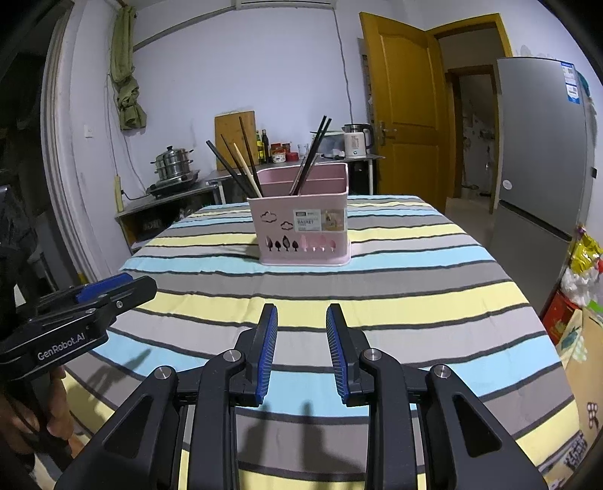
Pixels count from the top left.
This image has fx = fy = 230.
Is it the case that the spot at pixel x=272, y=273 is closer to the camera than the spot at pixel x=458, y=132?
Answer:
yes
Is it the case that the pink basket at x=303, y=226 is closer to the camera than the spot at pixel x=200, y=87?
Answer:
yes
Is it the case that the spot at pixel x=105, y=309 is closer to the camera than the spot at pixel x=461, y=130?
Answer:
yes
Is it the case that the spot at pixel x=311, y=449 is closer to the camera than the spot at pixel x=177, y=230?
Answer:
yes
